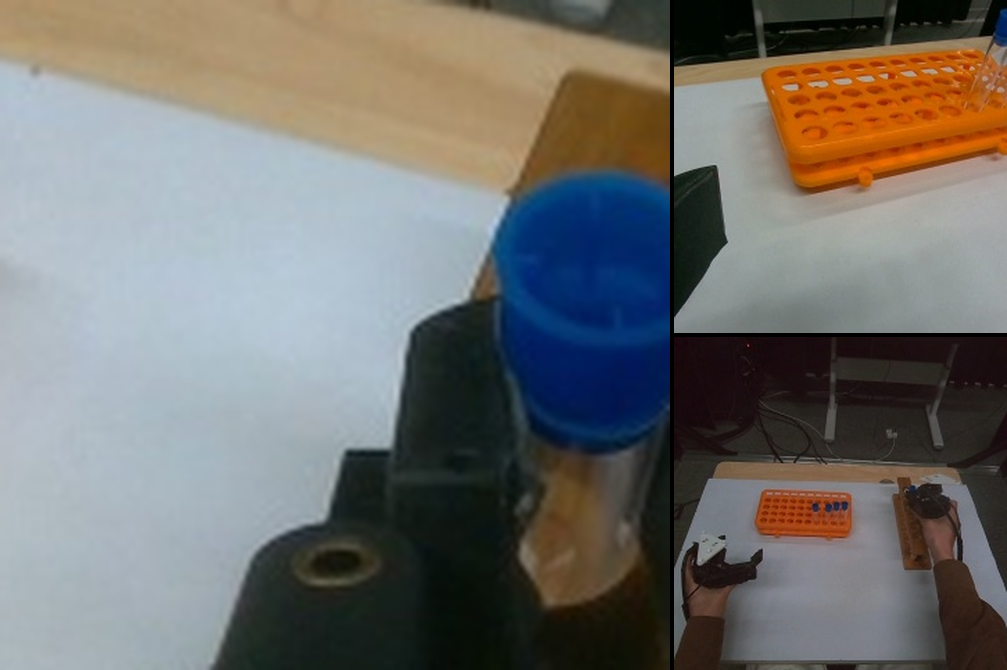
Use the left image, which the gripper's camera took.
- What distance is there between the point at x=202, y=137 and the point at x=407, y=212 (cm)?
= 5.9
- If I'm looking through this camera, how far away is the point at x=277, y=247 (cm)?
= 25.9
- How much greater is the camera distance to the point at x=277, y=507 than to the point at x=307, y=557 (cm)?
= 14.6
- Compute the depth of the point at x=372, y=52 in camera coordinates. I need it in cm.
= 33.8
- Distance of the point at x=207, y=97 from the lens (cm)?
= 32.8
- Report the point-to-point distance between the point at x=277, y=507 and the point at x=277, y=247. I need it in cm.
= 7.0
